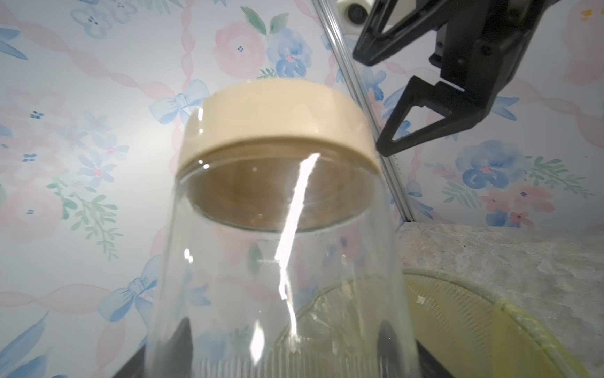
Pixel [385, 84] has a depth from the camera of 731 mm.
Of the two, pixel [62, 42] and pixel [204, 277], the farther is pixel [62, 42].
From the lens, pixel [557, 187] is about 571 mm away.
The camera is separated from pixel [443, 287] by 248 mm.
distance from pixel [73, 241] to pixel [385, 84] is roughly 844 mm
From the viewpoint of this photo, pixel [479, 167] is 667 mm away.
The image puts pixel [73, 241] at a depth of 411 mm.
